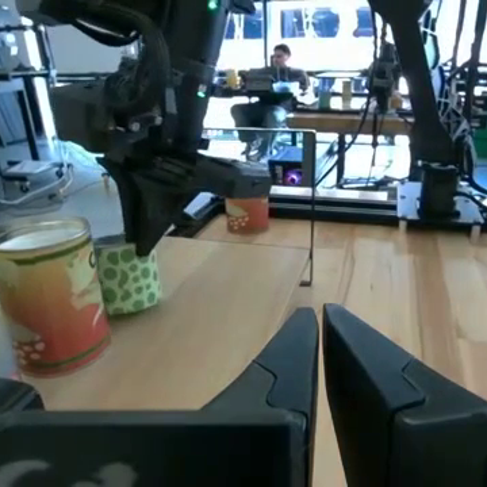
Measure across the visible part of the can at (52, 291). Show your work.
True size ≈ 11.1 cm
Endpoints: (31, 218), (74, 369)
Size in pixels = √((74 - 31)² + (369 - 218)²) = 157 px
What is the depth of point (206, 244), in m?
0.52
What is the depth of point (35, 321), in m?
0.29
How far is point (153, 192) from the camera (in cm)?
33.1
